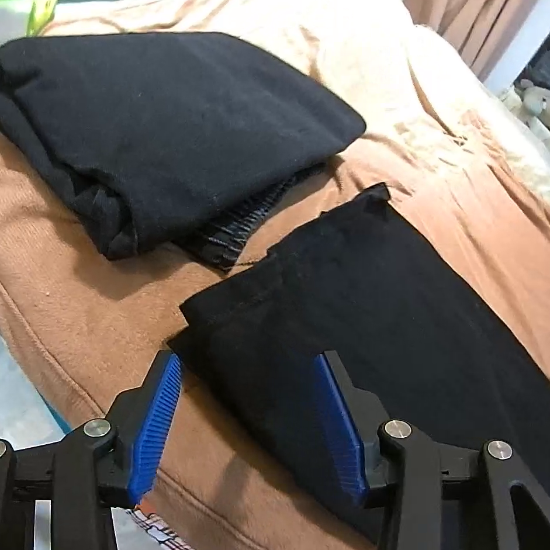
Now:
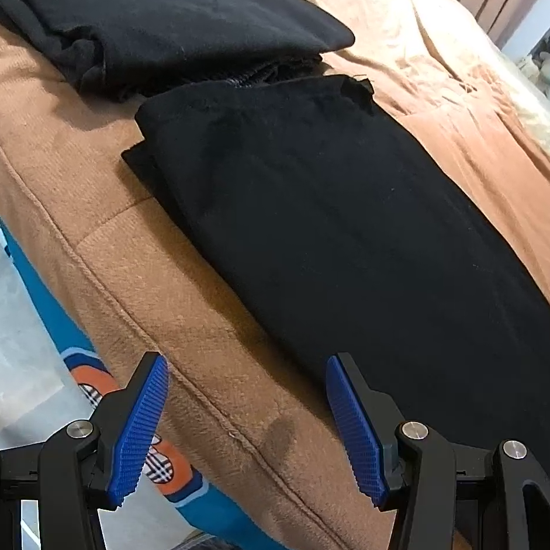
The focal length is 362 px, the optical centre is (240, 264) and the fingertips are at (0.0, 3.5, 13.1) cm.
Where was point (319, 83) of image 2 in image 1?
[346, 210]
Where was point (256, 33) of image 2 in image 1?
[281, 150]
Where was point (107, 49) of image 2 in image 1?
[136, 214]
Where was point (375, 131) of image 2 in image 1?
[392, 243]
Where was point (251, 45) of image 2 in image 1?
[278, 173]
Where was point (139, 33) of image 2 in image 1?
[168, 183]
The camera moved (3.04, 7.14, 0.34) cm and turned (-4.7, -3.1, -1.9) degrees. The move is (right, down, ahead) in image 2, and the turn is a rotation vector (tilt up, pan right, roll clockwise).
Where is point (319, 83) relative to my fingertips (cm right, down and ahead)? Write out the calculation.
Match in image 1: (346, 210)
Lens distortion: too large to triangulate
Depth by eye: about 22.4 cm
Right of the camera: about 5.4 cm
Down from the camera: about -12.6 cm
From the fingertips = (right, down, depth) - fingertips = (5.4, -12.6, 22.4) - (0.0, 3.5, 13.1) = (5.4, -16.1, 9.3) cm
Is that point where the fingertips would close? no
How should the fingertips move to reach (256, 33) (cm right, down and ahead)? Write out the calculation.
Match in image 1: (281, 150)
Lens distortion: too large to triangulate
Depth by eye: about 22.5 cm
Right of the camera: about 1.2 cm
Down from the camera: about -17.0 cm
From the fingertips = (right, down, depth) - fingertips = (1.2, -17.0, 22.5) - (0.0, 3.5, 13.1) = (1.2, -20.5, 9.4) cm
Is that point where the fingertips would close? no
